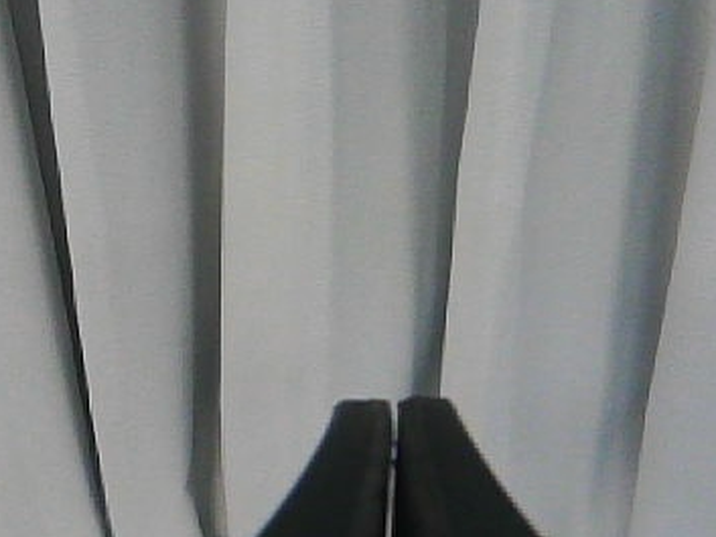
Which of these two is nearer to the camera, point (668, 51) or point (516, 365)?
point (668, 51)

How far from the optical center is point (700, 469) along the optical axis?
0.550 m

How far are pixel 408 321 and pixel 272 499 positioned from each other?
15.1 cm

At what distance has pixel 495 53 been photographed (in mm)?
471

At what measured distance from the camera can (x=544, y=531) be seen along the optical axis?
60.8 centimetres

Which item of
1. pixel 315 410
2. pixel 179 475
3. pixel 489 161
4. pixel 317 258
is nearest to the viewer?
pixel 489 161

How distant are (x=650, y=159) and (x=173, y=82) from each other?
0.255 m

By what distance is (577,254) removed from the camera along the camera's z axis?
0.527 meters

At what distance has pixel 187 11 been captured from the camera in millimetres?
525

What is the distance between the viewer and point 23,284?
595 millimetres

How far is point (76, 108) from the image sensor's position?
1.712ft

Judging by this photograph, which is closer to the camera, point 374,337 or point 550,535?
point 374,337

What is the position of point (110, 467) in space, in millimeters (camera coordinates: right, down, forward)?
(-156, 125, 643)

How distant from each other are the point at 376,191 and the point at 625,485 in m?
0.243

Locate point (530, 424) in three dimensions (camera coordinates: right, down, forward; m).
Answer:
(0.098, 0.089, 0.569)

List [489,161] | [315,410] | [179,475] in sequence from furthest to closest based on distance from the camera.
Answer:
[179,475], [315,410], [489,161]

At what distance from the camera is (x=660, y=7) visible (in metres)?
0.484

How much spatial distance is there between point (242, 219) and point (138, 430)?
16.1cm

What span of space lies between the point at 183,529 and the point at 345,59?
0.338 metres

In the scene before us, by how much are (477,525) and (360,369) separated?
1.600 ft

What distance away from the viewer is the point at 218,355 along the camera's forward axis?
2.012ft

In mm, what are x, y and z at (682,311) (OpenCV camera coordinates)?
(168, 22, 515)

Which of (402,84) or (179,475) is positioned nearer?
(402,84)
